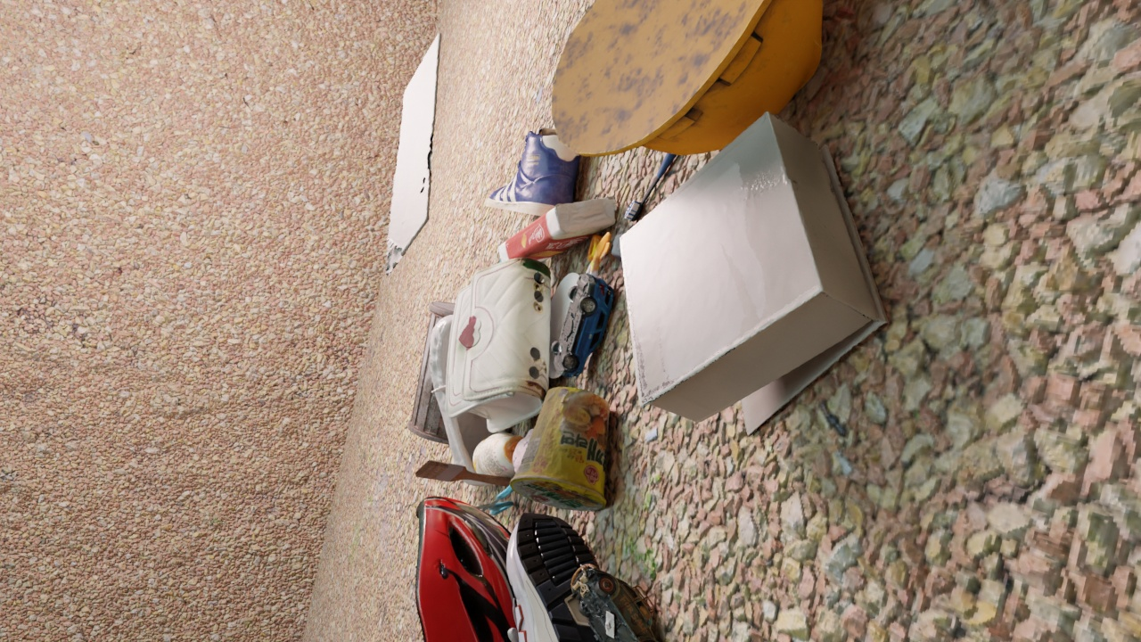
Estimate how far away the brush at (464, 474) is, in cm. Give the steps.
Edges: (418, 468), (509, 482)
Actual size across the view ≈ 11.5 cm
Size in pixels = sqrt((509 - 418)^2 + (482 - 468)^2) = 92 px
Focal length ≈ 820 px
Depth = focal length * actual size / size in pixels = 820 * 11.5 / 92 = 102.5 cm
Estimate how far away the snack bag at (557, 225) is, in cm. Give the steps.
Edges: (499, 258), (615, 199)
Actual size across the view ≈ 16.5 cm
Size in pixels = sqrt((615 - 499)^2 + (258 - 199)^2) = 130 px
Depth = focal length * actual size / size in pixels = 820 * 16.5 / 130 = 104.1 cm
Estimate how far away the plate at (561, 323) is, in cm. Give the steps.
Edges: (567, 274), (554, 379)
Actual size across the view ≈ 13.2 cm
Size in pixels = sqrt((567 - 554)^2 + (379 - 274)^2) = 106 px
Depth = focal length * actual size / size in pixels = 820 * 13.2 / 106 = 102.1 cm
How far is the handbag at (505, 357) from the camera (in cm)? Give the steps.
Edges: (503, 262), (494, 433)
Actual size across the view ≈ 22.1 cm
Size in pixels = sqrt((503 - 494)^2 + (433 - 262)^2) = 171 px
Depth = focal length * actual size / size in pixels = 820 * 22.1 / 171 = 106.0 cm
